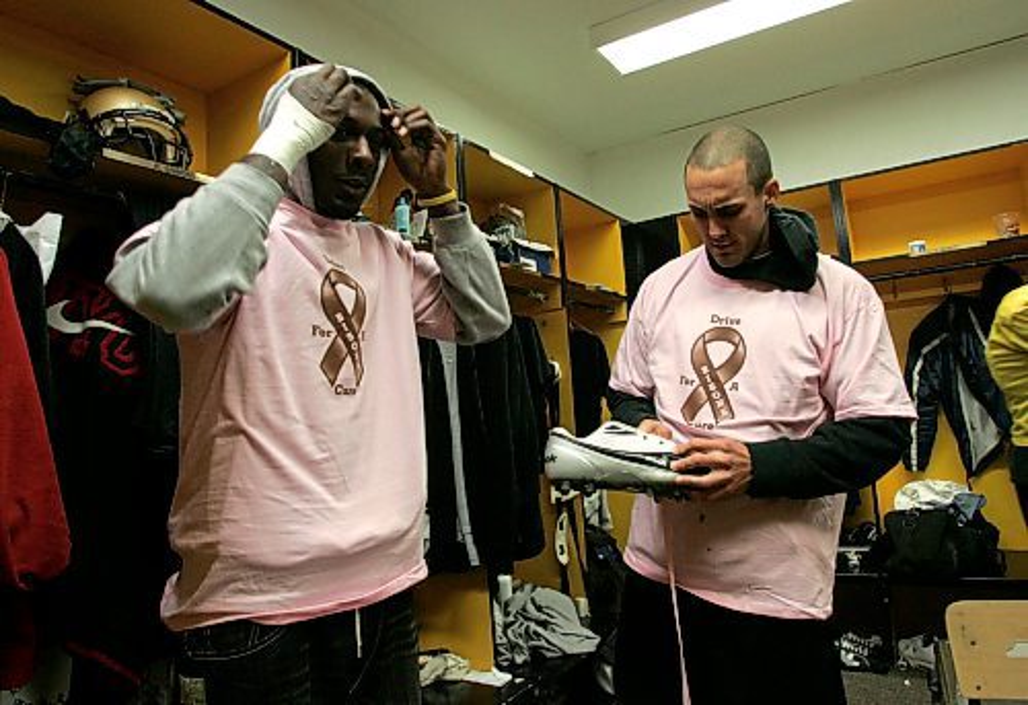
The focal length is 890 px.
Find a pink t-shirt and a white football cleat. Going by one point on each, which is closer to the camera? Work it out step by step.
Pink t-shirt: pixel (307, 430), depth ≈ 139.7 cm
White football cleat: pixel (611, 461), depth ≈ 175.4 cm
Compare the depths: 139.7 < 175.4
Closer: pink t-shirt
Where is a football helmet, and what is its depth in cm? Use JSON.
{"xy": [134, 120], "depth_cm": 223.6}
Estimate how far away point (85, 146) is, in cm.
201.7
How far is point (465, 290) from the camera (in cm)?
174.7
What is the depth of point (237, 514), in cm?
134.6
